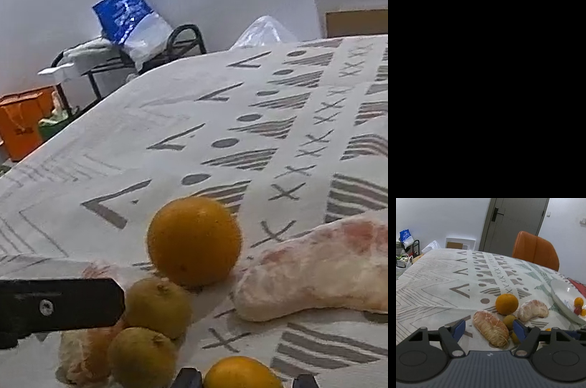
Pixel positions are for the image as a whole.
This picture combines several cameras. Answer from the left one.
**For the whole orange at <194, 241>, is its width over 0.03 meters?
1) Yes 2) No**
1

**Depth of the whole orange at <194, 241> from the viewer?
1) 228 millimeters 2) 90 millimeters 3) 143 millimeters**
1

